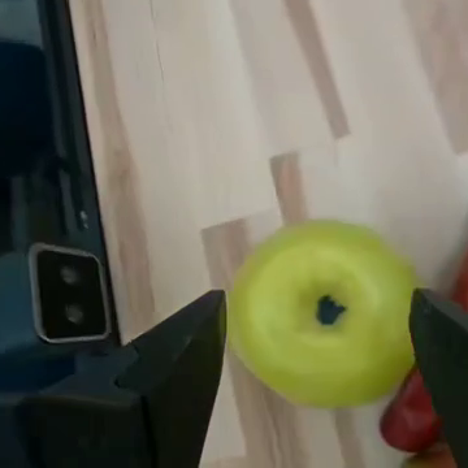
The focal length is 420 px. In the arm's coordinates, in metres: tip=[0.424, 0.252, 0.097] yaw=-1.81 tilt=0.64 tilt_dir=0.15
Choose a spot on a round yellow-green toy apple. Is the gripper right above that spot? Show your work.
Round yellow-green toy apple: pixel (320, 294)
Where the gripper would land: (342, 314)
Offset right in the picture ≈ -0.008 m
Offset up in the picture ≈ 0.008 m
Picture right, in the arm's axes = (cos(yaw), sin(yaw)) = (cos(-1.81), sin(-1.81)) = (-0.237, -0.972)
Picture up, in the arm's axes = (-sin(yaw), cos(yaw)) = (0.972, -0.237)
Move = offset right × picture right + offset up × picture up = -0.008 × (-0.237, -0.972) + 0.008 × (0.972, -0.237) = (0.010, 0.006) m
Target = tip + move = (0.424, 0.252) + (0.010, 0.006) = (0.434, 0.258) m
Length of the move = √(0.010² + 0.006²) = 0.012 m
Lined up (within 0.02 m)? 0.012 < 0.02, so yes
